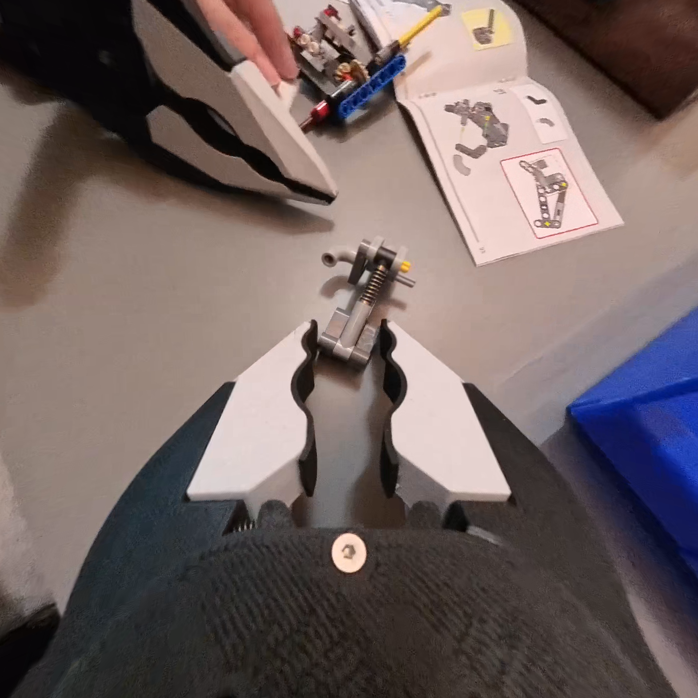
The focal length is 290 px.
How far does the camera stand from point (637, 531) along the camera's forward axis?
13.8 cm

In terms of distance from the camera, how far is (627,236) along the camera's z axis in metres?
0.183

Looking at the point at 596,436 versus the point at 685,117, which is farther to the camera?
the point at 685,117

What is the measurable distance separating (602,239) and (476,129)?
10.7cm

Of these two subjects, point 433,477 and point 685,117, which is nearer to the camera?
point 433,477

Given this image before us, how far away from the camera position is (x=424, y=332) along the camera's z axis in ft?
0.529

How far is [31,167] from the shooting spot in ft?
0.585

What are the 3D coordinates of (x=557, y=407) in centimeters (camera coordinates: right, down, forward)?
(10.9, 3.1, 15.3)

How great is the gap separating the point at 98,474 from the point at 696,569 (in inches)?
9.63

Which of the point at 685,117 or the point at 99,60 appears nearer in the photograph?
the point at 99,60

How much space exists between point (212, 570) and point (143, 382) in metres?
0.131

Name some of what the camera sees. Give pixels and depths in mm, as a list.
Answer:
- spring [375,282]: 130 mm
- grey table [151,302]: 159 mm

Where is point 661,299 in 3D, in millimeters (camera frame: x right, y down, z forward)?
(184, -29, 172)

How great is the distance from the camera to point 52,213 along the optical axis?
0.171 metres

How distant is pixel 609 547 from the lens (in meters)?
0.135

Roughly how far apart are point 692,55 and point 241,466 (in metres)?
0.339

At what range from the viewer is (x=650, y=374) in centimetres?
11.7

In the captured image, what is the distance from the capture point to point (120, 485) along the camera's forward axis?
13.5 cm
